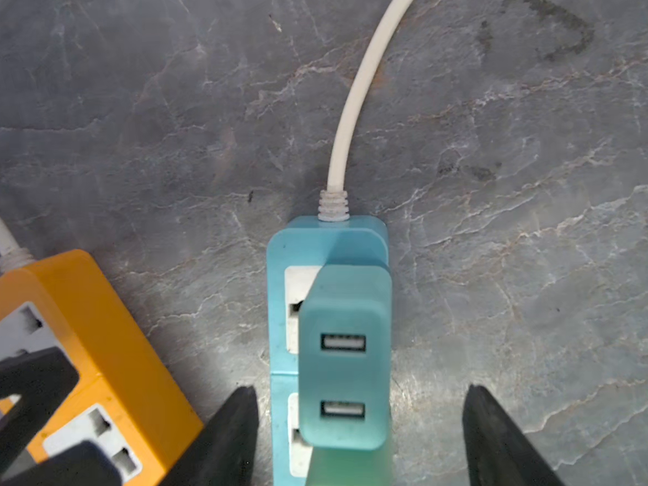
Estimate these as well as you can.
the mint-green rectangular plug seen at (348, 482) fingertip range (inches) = 1
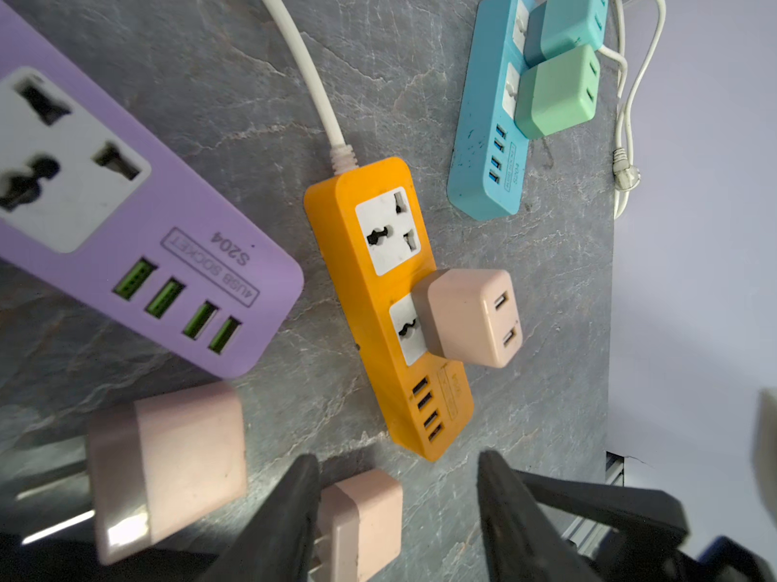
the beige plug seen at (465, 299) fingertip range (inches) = 3
